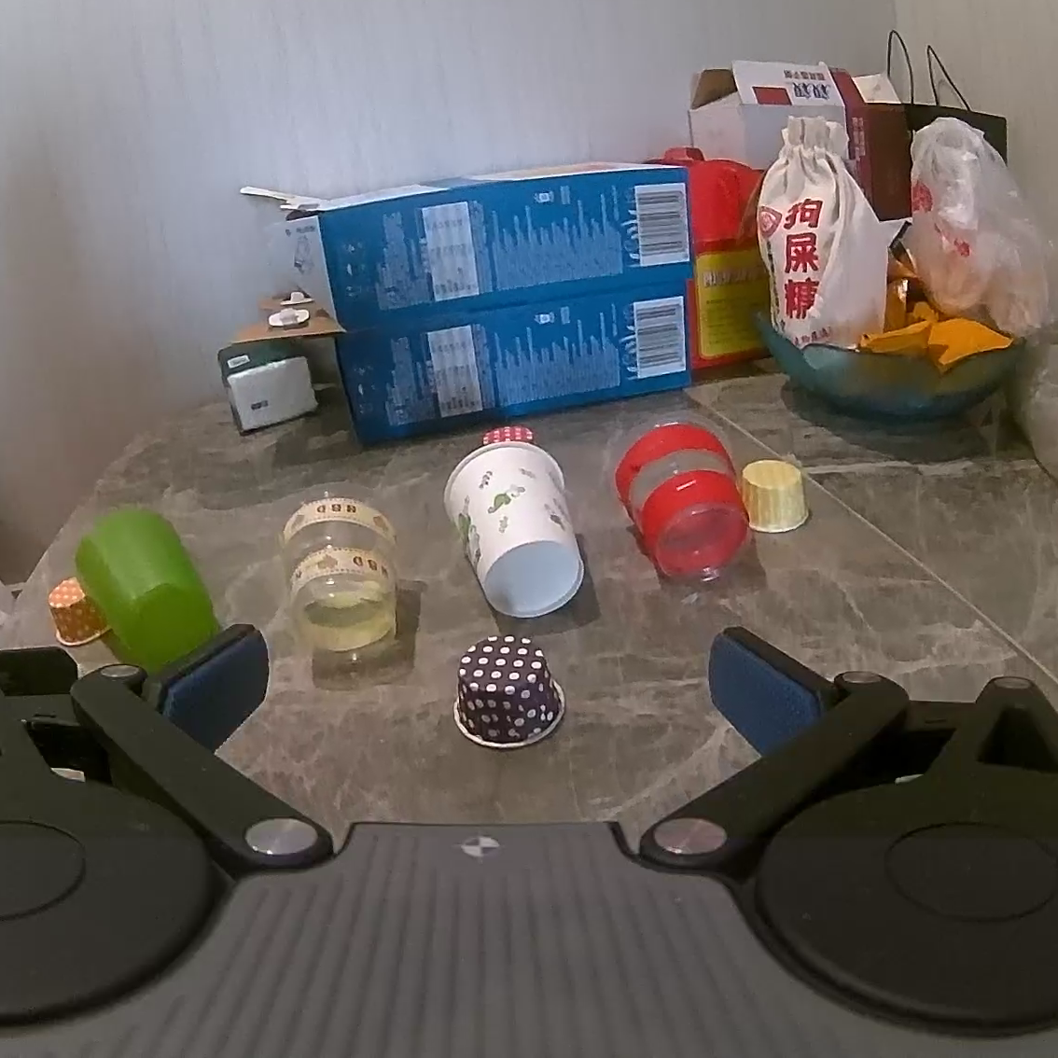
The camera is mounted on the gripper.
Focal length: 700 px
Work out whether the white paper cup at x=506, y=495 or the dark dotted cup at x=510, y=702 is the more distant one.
The white paper cup sits farther back.
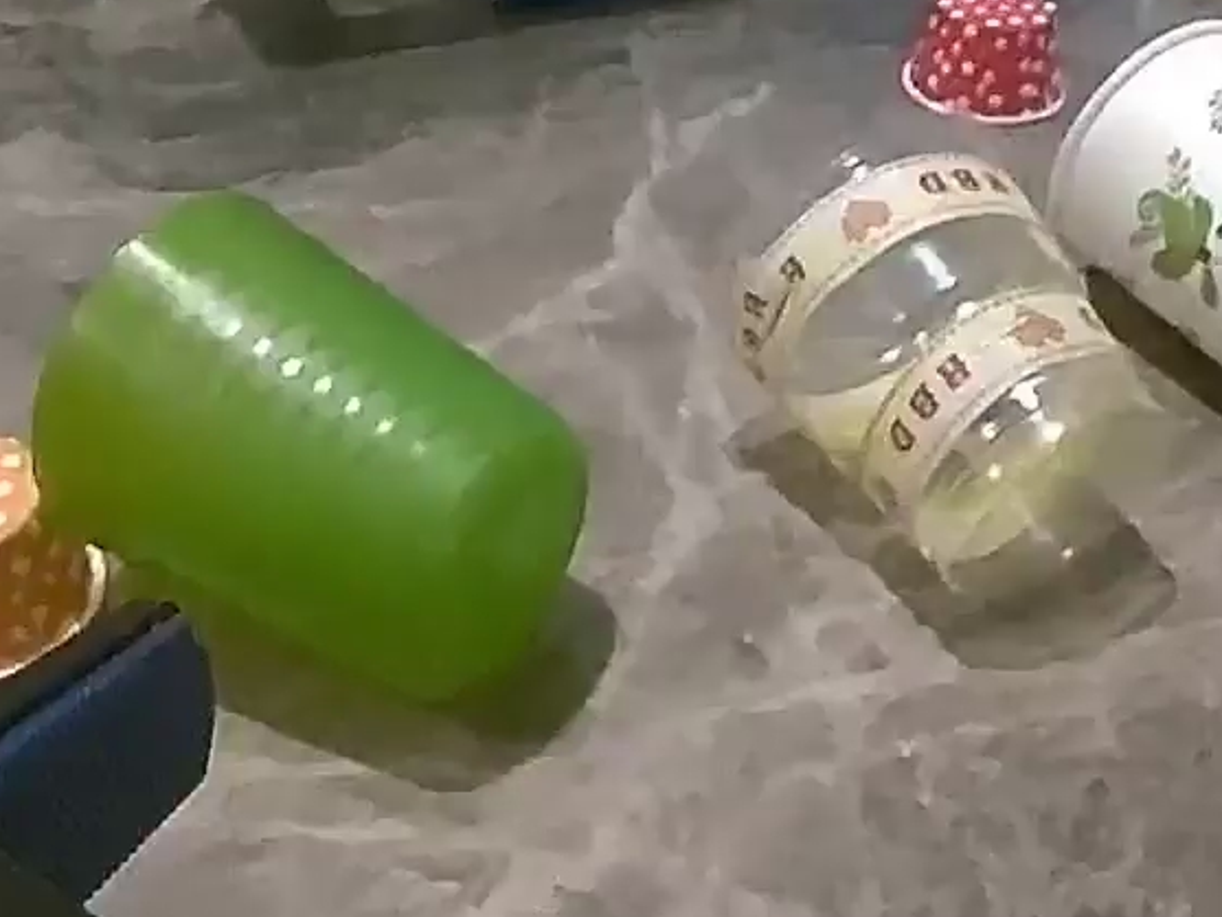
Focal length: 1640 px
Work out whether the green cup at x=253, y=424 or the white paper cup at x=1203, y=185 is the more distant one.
The white paper cup sits farther back.
